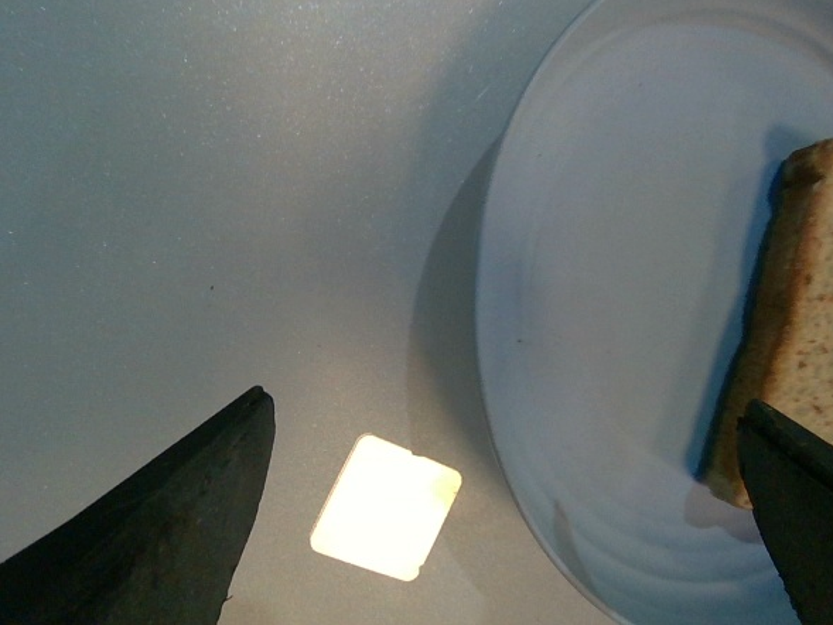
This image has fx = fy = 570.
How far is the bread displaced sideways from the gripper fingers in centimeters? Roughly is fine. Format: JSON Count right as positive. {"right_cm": 10}
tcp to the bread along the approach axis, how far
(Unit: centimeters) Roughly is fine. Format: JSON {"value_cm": 6}
